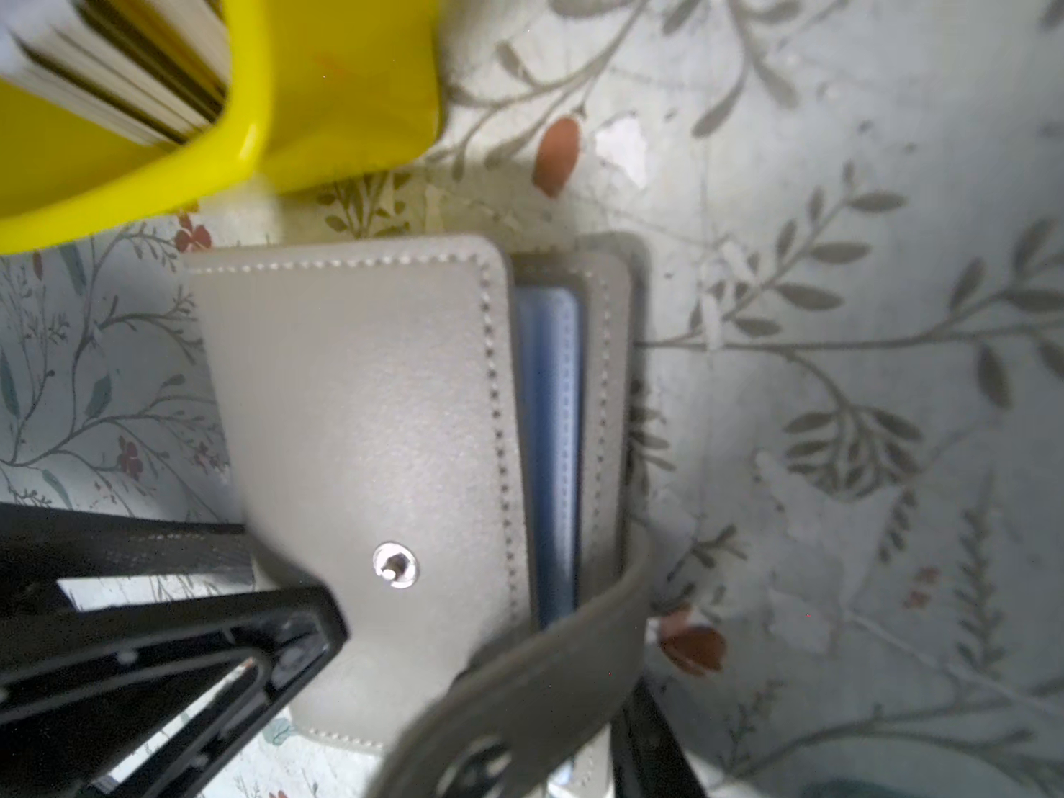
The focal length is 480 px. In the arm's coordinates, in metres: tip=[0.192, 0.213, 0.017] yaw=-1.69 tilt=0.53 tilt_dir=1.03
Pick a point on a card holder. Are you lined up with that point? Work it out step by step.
Card holder: pixel (361, 340)
Where the gripper would land: (564, 669)
Offset right in the picture ≈ -0.026 m
Offset up in the picture ≈ 0.064 m
Picture right, in the arm's axes = (cos(yaw), sin(yaw)) = (cos(-1.69), sin(-1.69)) = (-0.119, -0.993)
Picture up, in the arm's axes = (-sin(yaw), cos(yaw)) = (0.993, -0.119)
Move = offset right × picture right + offset up × picture up = -0.026 × (-0.119, -0.993) + 0.064 × (0.993, -0.119) = (0.067, 0.018) m
Target = tip + move = (0.192, 0.213) + (0.067, 0.018) = (0.259, 0.231) m
Distance to move = √(0.067² + 0.018²) = 0.069 m
Lined up (within 0.02 m)? 0.069 ≥ 0.02, so no
